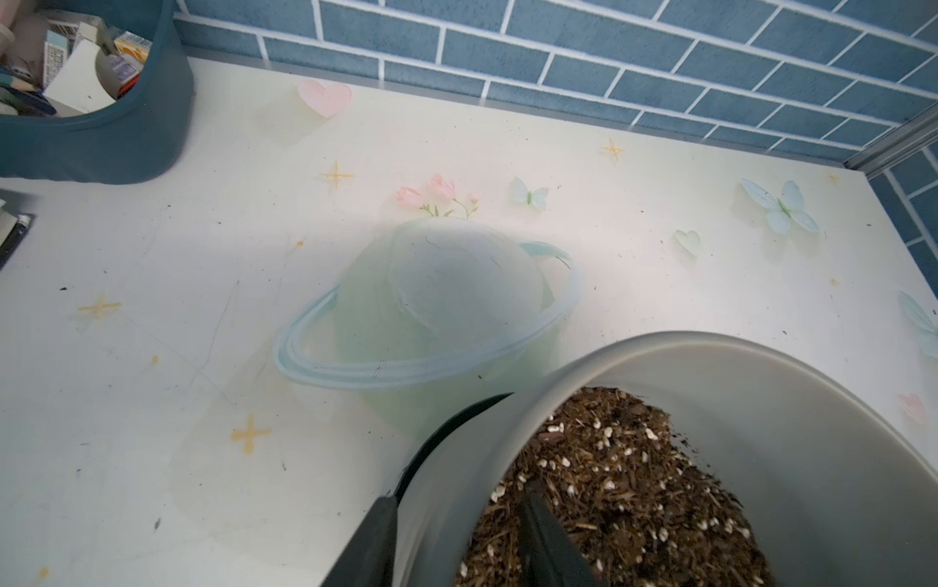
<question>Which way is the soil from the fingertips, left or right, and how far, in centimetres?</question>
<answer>right by 9</answer>
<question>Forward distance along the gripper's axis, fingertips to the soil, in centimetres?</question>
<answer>3</answer>
